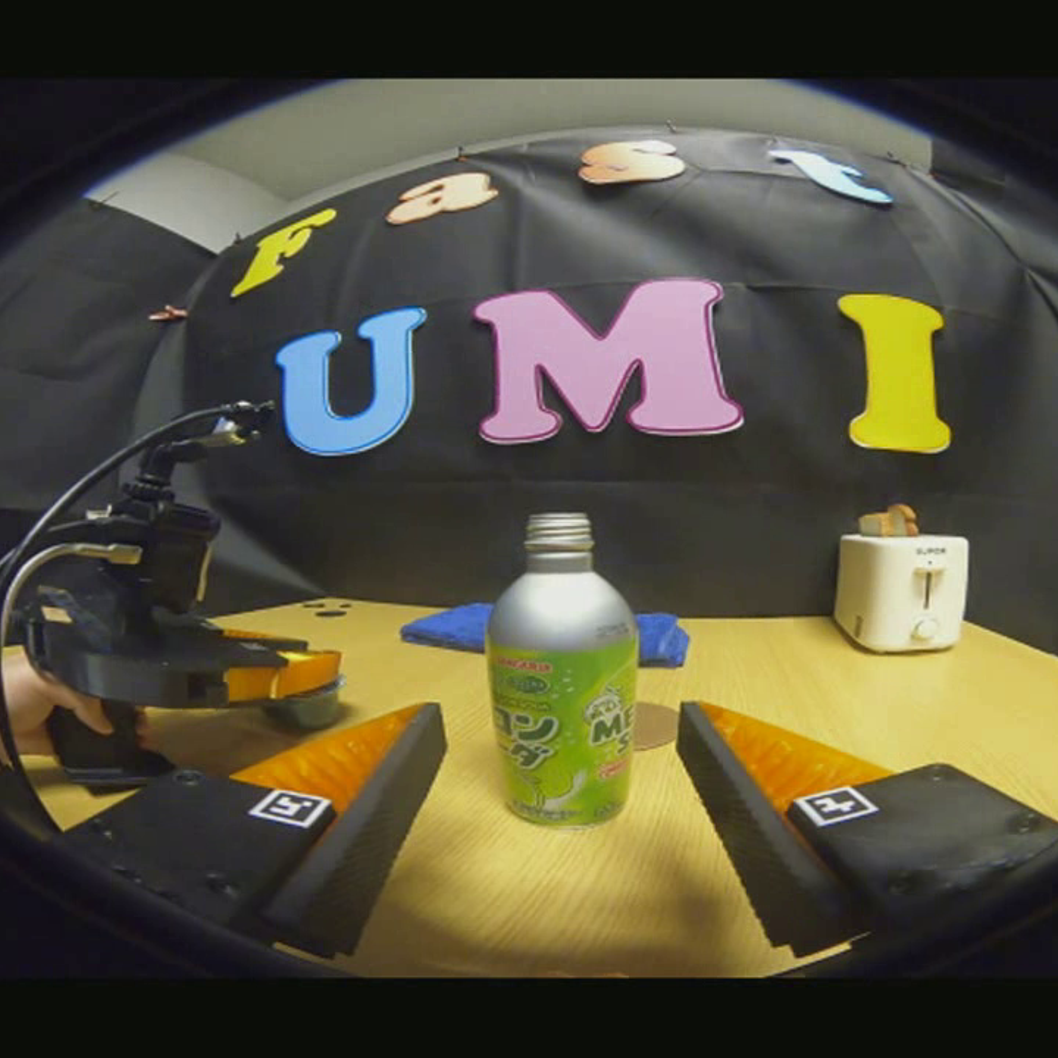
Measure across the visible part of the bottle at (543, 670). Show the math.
Physical size ≈ 6.5 cm
Opposite edges: (488, 670), (638, 670)
Size in pixels = 638 − 488 = 150 px
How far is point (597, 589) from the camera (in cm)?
19.1
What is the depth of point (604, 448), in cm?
63.1
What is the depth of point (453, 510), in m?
0.707
